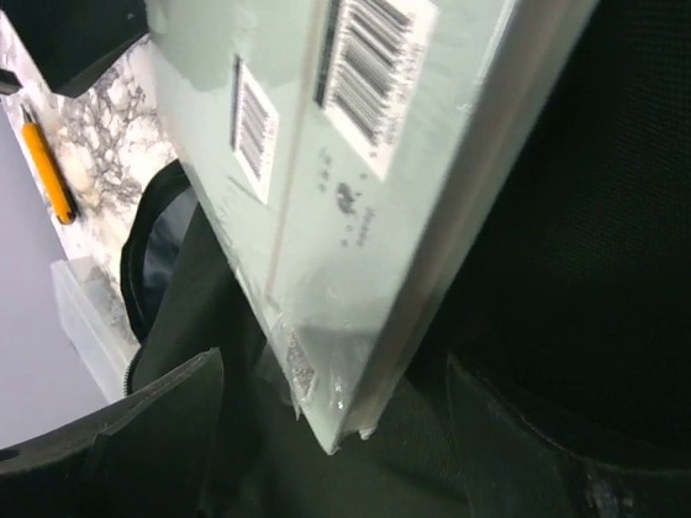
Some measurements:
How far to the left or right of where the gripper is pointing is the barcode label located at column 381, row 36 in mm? 11 to the right
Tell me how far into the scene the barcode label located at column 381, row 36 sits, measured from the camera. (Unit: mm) 88
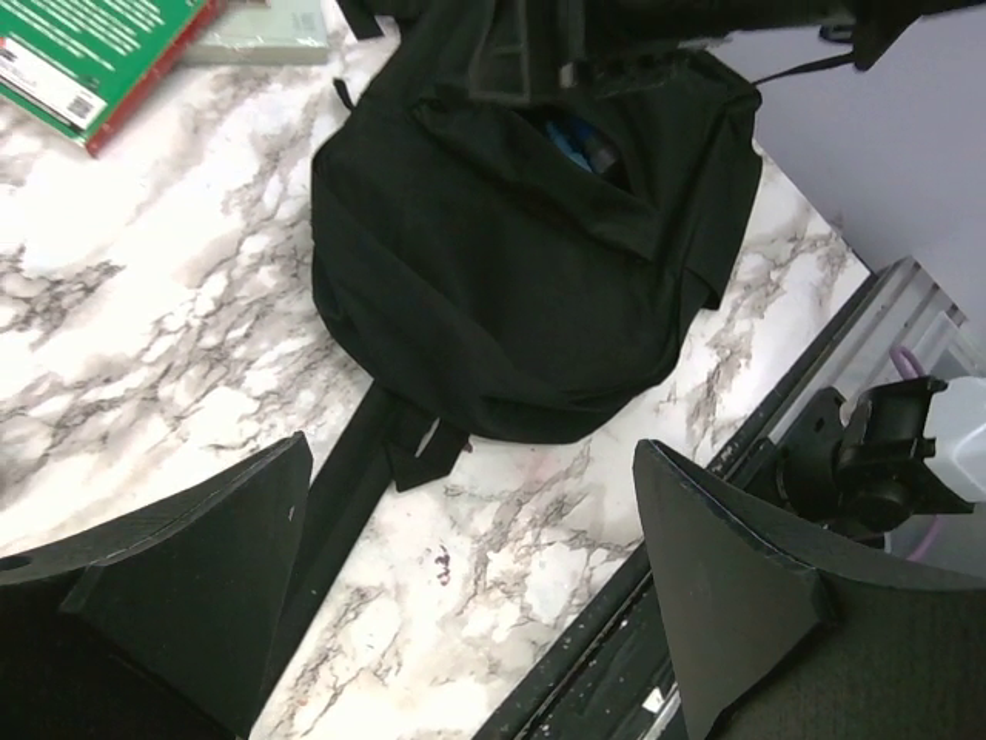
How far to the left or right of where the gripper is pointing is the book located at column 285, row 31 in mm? 156 to the left
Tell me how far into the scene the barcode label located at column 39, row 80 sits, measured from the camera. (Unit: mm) 382
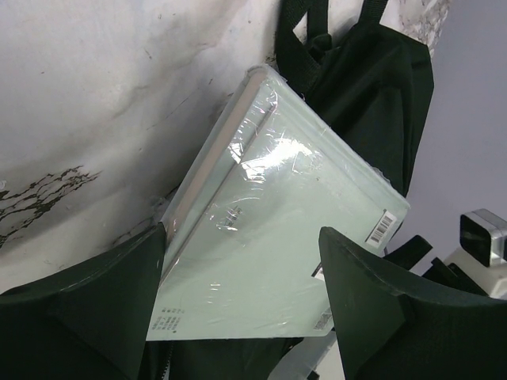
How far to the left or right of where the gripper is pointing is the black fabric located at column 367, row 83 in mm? 92 to the right
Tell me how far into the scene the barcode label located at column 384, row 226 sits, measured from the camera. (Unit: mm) 249
